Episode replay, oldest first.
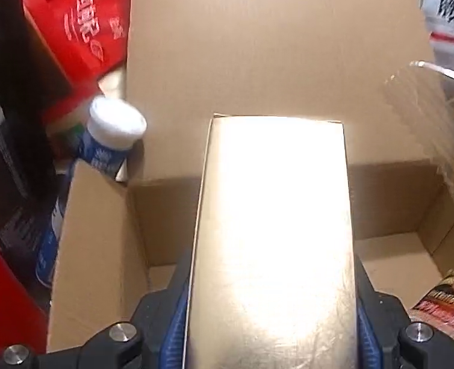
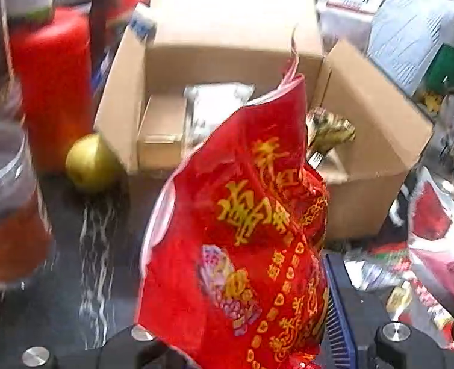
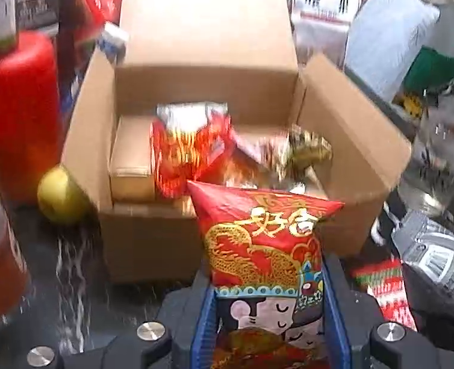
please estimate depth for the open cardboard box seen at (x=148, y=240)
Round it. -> 26cm
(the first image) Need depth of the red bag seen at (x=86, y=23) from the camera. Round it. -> 30cm
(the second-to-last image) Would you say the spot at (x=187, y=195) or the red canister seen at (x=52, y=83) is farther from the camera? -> the red canister seen at (x=52, y=83)
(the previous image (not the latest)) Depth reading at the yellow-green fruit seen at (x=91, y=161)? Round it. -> 32cm
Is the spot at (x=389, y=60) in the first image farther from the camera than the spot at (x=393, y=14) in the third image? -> nope
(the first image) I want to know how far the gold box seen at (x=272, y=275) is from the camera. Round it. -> 9cm
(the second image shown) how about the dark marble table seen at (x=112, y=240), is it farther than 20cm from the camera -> yep
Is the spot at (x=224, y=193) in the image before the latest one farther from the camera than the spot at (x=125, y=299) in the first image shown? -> nope
